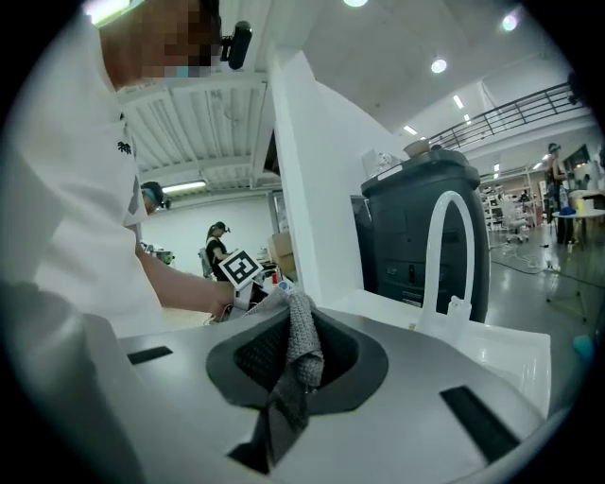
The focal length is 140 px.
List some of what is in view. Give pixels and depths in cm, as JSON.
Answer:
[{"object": "grey cloth", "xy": [302, 348], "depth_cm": 6.8}]

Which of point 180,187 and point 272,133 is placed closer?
point 272,133

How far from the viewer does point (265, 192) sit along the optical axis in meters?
3.543

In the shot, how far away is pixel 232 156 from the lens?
2376mm

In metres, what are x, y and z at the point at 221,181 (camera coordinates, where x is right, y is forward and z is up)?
(-1.935, 3.027, 1.342)

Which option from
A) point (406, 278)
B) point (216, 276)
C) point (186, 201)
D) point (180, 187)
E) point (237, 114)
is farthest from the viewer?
point (186, 201)

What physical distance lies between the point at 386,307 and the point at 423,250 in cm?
28.4

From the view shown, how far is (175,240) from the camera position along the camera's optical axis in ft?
8.985

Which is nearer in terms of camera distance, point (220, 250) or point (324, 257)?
point (324, 257)

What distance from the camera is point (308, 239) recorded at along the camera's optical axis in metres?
0.614

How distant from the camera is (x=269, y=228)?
3478mm

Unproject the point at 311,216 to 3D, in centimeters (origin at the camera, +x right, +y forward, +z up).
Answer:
(3.8, 58.4, 9.1)

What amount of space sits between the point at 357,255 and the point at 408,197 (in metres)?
0.351

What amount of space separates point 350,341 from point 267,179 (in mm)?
3636

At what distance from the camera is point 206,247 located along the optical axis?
2054 millimetres

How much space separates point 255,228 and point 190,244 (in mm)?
1647

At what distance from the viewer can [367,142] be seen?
6.584 feet

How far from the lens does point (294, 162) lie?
618mm
